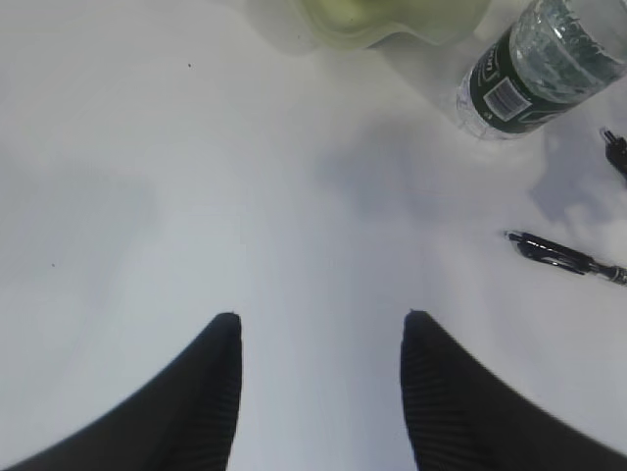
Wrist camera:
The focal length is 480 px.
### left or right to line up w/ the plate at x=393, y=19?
right

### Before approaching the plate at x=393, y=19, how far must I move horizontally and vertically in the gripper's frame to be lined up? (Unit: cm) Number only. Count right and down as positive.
[5.0, -8.1]

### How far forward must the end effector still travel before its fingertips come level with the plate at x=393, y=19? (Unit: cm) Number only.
25.1

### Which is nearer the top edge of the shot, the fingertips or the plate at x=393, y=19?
the plate at x=393, y=19

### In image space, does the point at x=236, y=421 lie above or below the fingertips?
below

